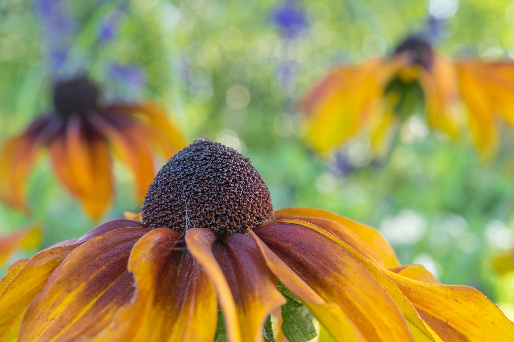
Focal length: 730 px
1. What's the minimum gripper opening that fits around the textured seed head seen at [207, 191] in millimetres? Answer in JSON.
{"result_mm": 20}
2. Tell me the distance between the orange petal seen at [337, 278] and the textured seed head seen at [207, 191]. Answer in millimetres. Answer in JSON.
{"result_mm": 27}
